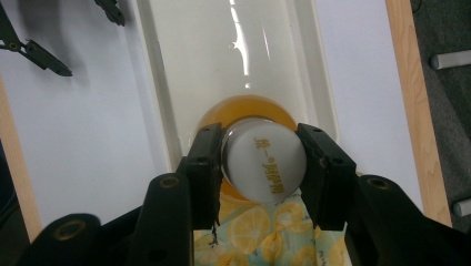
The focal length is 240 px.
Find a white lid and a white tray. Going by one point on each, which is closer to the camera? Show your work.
White lid: at (263, 153), depth: about 8.9 cm
White tray: at (229, 48), depth: about 30.0 cm
Comparison: 8.9 < 30.0
Closer to the camera: white lid
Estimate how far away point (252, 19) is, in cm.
30.6
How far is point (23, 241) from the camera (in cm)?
29.5
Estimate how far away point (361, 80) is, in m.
0.344
